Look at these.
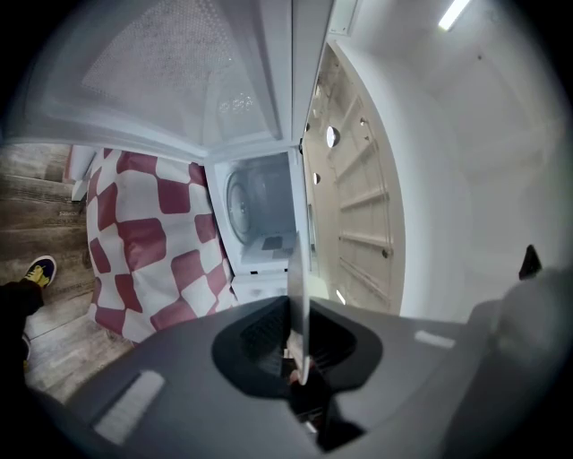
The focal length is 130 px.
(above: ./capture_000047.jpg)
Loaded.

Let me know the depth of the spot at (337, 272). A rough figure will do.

Approx. 5621mm.

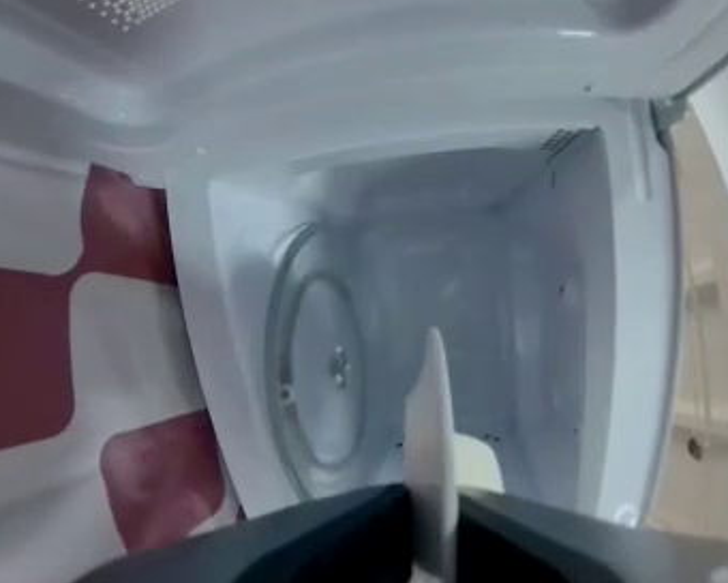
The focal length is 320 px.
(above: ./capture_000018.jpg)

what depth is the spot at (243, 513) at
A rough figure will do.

Approx. 196mm.

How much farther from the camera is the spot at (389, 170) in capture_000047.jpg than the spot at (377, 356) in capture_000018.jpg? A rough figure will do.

901mm.

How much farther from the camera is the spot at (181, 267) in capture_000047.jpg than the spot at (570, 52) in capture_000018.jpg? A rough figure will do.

141mm.

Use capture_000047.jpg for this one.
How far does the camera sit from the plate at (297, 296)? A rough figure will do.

Approx. 95mm.

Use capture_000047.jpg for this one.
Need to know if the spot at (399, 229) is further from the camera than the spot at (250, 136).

Yes.

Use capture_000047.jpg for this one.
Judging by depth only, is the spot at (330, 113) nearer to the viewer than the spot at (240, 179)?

No.

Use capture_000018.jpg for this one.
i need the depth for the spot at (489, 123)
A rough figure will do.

Approx. 119mm.

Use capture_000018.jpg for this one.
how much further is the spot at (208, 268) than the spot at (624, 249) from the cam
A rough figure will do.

Approx. 51mm.

